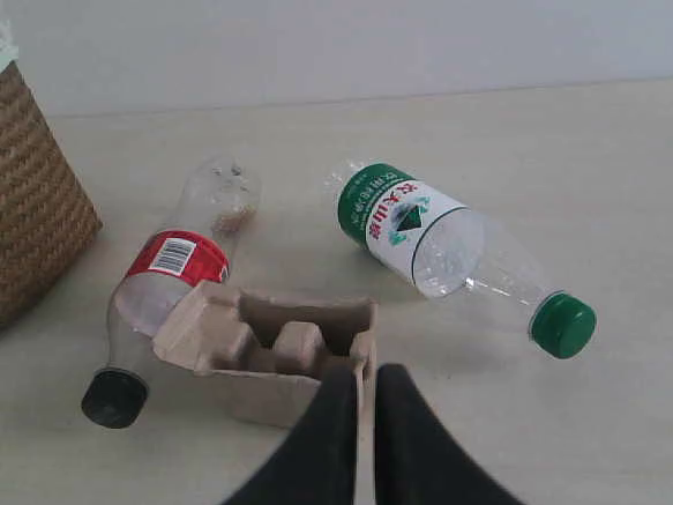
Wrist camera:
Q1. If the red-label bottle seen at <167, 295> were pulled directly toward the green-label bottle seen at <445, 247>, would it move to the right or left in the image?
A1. right

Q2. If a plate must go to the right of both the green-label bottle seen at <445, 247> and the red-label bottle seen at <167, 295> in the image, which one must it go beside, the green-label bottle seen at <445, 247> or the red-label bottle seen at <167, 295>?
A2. the green-label bottle

